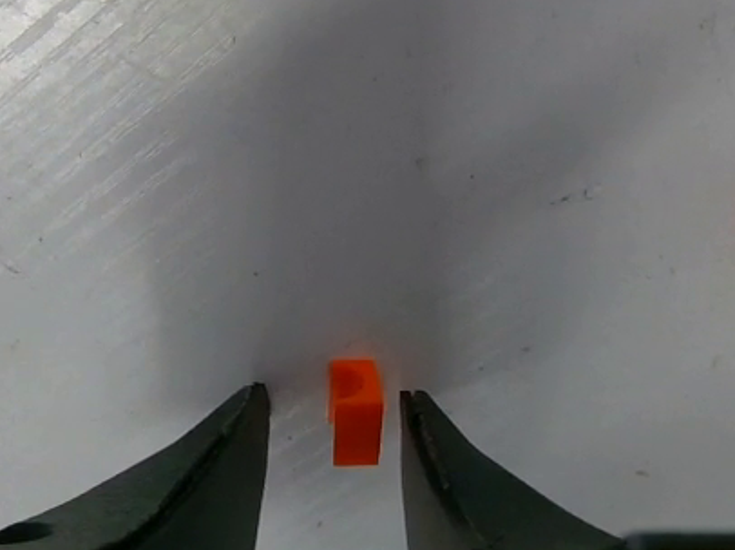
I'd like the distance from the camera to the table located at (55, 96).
about 0.117 m

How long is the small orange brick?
about 0.022 m

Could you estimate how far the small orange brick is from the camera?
about 0.137 m

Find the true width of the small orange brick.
about 0.010 m

